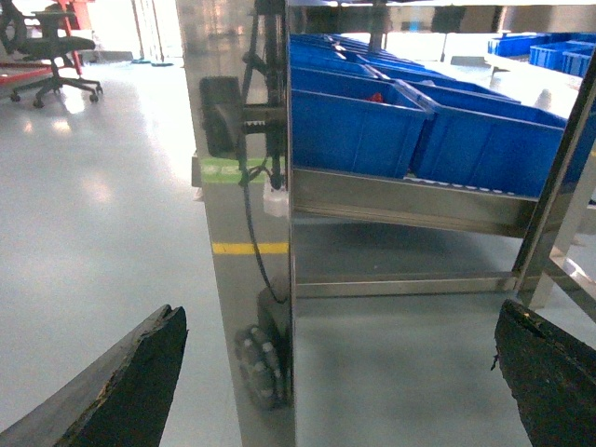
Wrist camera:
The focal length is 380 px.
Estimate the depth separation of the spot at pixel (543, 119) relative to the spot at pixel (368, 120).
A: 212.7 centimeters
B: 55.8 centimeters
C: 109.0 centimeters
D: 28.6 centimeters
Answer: D: 28.6 centimeters
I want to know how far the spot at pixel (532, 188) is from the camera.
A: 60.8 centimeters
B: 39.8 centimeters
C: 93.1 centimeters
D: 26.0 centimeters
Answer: C: 93.1 centimeters
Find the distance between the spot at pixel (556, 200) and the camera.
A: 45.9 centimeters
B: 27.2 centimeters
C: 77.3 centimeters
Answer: C: 77.3 centimeters
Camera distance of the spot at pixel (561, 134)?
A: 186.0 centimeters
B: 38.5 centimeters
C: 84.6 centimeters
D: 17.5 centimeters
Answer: C: 84.6 centimeters
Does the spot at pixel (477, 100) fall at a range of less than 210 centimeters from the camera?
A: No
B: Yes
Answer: B: Yes
